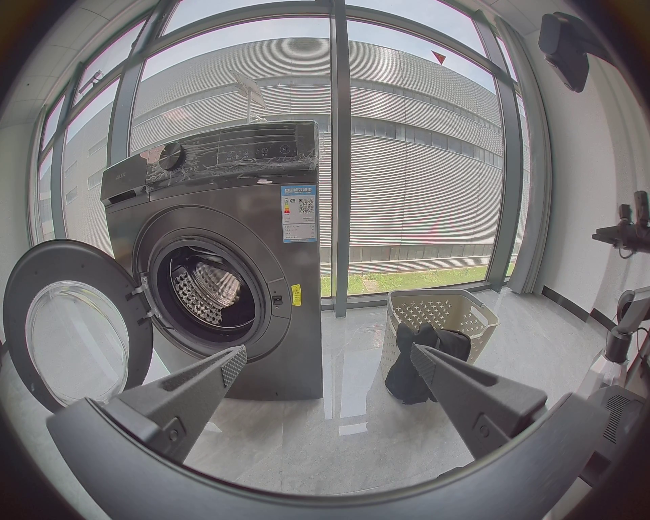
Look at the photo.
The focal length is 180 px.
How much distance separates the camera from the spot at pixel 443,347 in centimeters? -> 39.1 cm
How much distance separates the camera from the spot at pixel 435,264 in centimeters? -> 118.7 cm
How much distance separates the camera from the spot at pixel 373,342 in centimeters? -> 83.4 cm
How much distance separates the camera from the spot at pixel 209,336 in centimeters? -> 43.8 cm
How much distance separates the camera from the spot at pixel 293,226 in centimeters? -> 33.3 cm
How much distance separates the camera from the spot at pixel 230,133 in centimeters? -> 26.2 cm
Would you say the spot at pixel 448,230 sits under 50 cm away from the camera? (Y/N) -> N
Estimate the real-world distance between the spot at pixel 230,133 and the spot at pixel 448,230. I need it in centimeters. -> 135.3 cm
